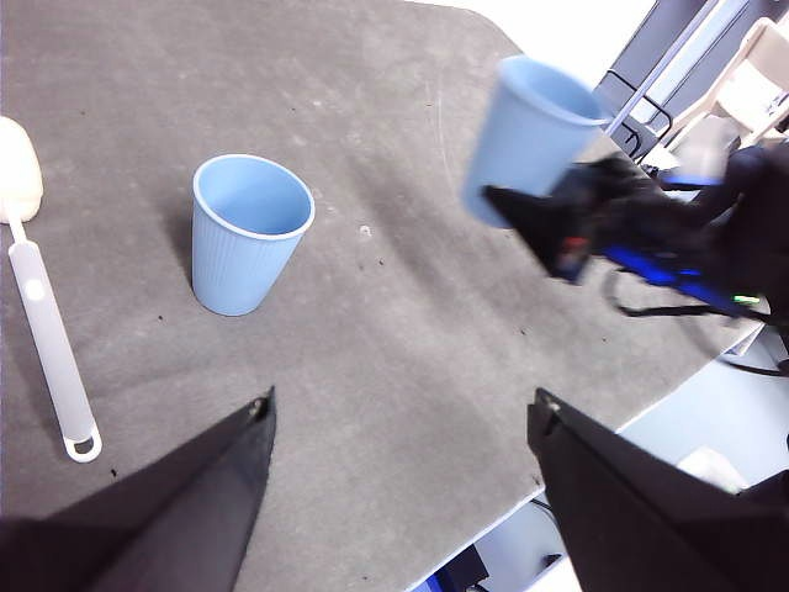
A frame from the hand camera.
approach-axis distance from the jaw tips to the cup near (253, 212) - 32.5 centimetres
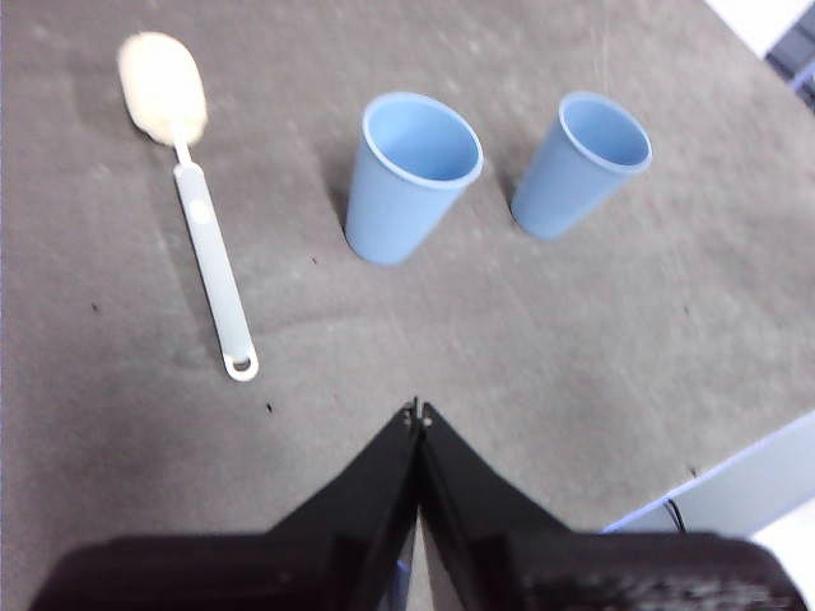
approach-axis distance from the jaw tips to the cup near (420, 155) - 33.0 centimetres
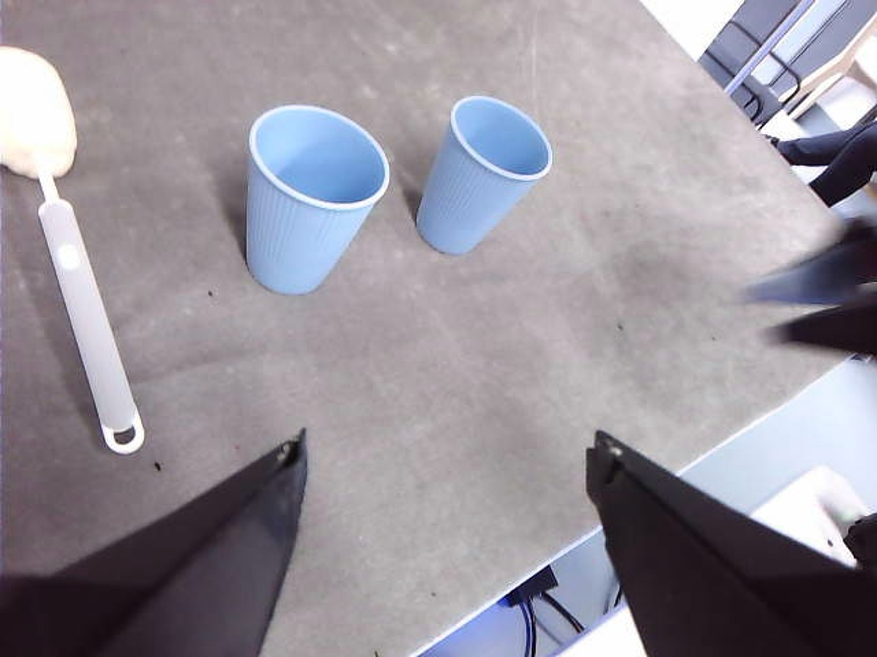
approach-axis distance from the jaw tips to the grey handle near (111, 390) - 19.0 centimetres
